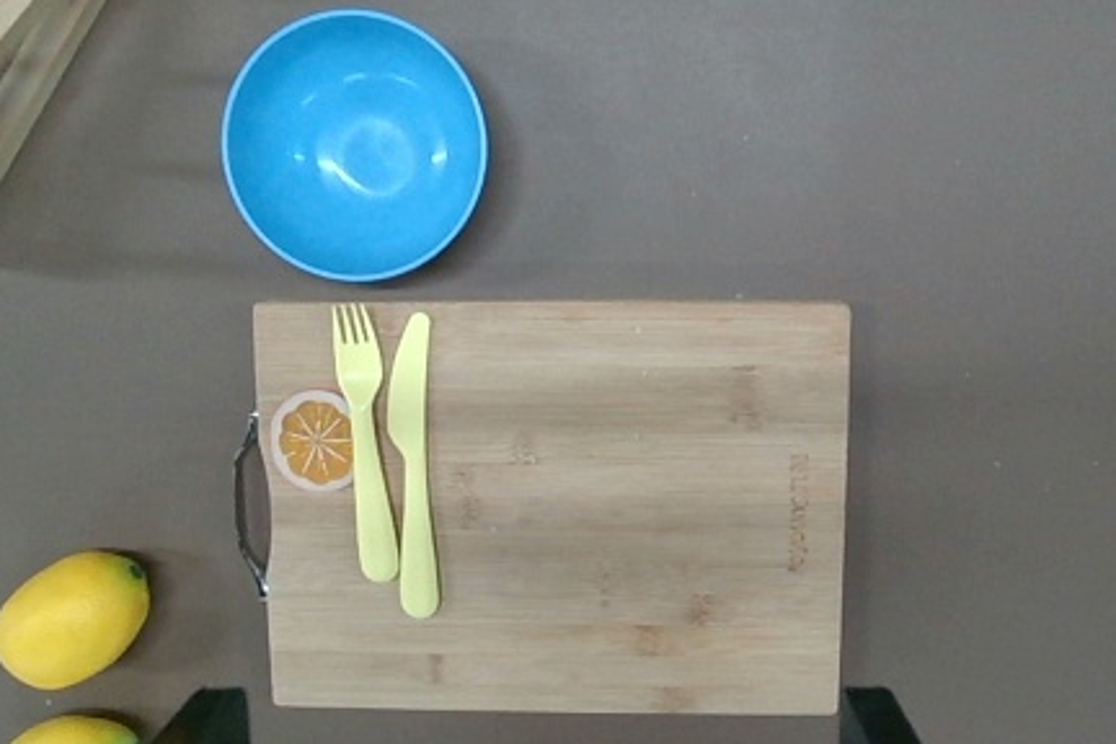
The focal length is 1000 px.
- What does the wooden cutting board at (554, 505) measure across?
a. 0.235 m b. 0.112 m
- a.
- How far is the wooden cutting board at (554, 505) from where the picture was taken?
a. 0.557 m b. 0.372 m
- a.
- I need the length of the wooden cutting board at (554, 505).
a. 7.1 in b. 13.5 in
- b.
